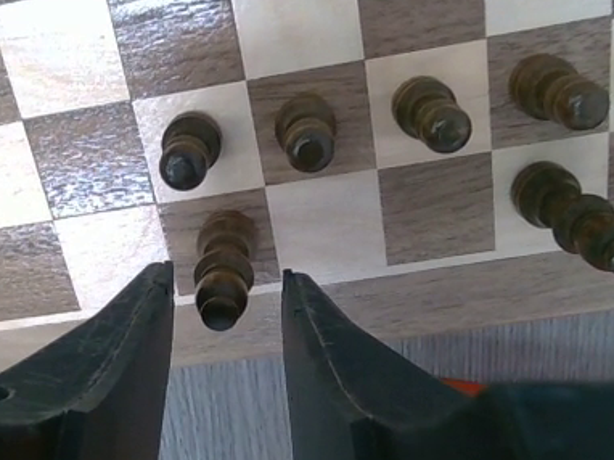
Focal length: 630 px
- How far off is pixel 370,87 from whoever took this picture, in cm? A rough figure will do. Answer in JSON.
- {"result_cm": 16}
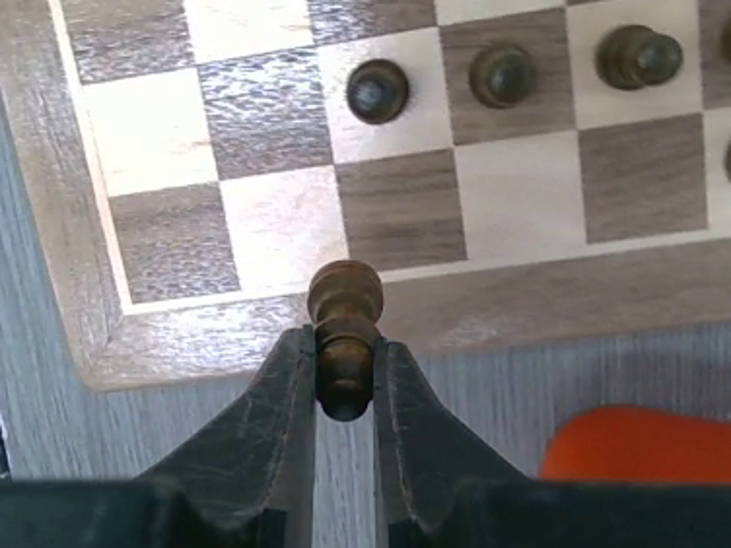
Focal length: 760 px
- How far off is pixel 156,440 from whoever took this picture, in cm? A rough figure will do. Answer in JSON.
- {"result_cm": 25}
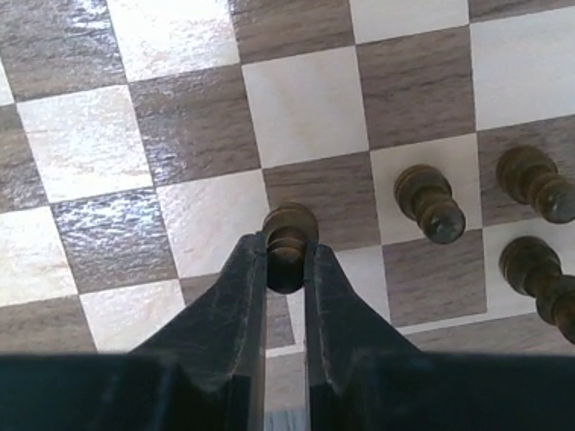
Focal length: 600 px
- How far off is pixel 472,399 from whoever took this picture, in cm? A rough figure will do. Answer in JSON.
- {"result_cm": 3}
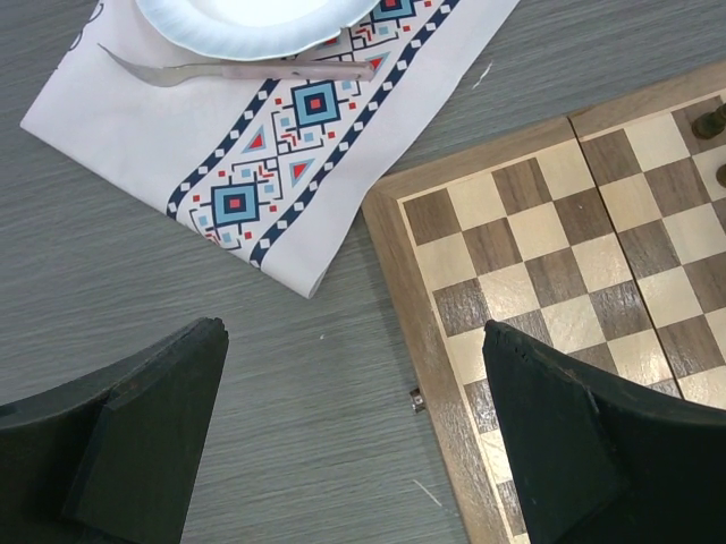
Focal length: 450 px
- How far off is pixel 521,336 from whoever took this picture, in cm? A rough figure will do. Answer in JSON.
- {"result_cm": 12}
